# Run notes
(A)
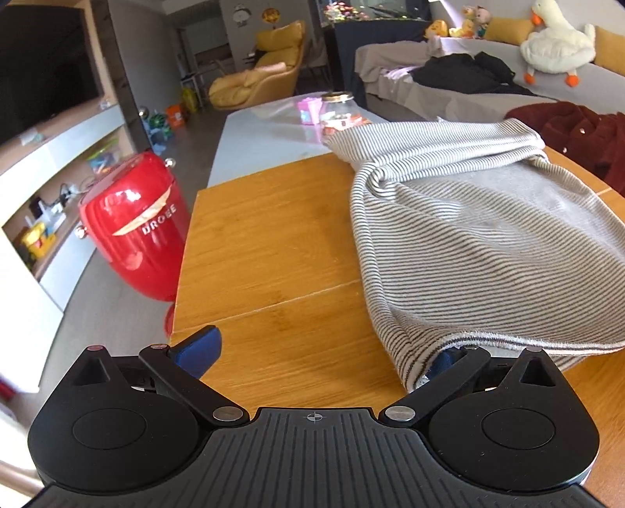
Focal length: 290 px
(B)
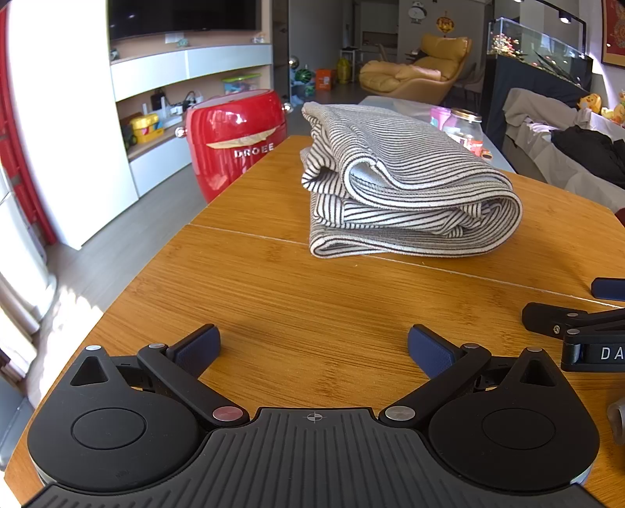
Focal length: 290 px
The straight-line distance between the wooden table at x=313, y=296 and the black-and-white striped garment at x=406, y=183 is 9.5 cm.
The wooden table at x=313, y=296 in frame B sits 18.1 cm from the camera.
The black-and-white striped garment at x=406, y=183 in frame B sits 18.0 cm from the camera.
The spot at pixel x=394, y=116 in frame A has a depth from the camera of 183.5 cm.
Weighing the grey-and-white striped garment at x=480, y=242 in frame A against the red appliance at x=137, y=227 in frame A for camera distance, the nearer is the grey-and-white striped garment.
